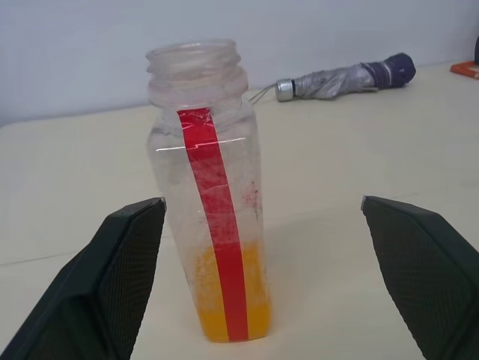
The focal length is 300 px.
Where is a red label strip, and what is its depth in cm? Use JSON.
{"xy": [200, 136], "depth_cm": 11.9}
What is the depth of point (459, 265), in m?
0.060
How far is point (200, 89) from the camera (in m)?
0.107
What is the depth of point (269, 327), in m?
0.184
